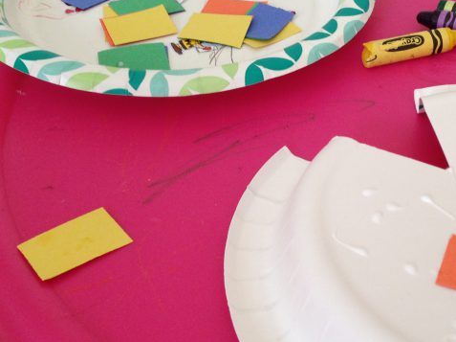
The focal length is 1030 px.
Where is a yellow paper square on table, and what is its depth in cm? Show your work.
Pixel: (74, 243)
Endpoints: (28, 261), (119, 226)
Apparent size = √((119 - 28)² + (261 - 226)²) = 97 px
Actual size ≈ 4.7 cm
Depth = focal length × actual size / apparent size = 1030 × 4.7 / 97 = 49.9 cm
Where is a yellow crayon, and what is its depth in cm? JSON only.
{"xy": [411, 46], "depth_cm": 60.4}
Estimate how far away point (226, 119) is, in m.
0.567
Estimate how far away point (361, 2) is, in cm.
60.7
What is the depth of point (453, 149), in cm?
50.6
